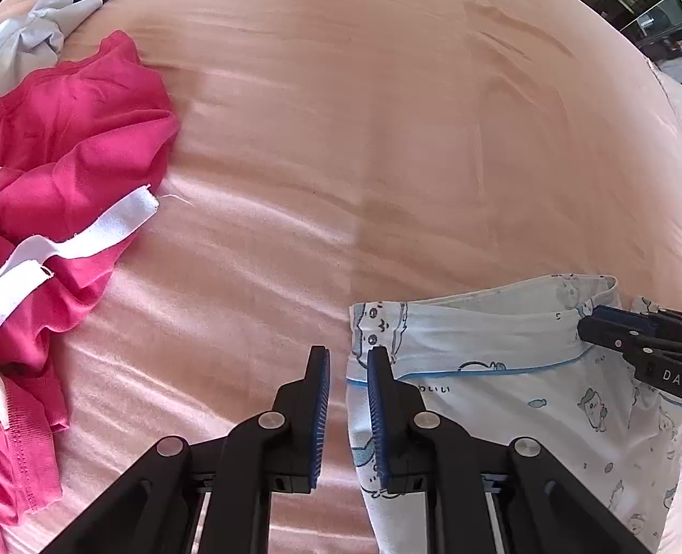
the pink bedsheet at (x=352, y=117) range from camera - 0.182 m
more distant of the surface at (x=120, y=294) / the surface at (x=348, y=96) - the surface at (x=348, y=96)
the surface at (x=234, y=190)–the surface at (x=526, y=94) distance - 0.248 m
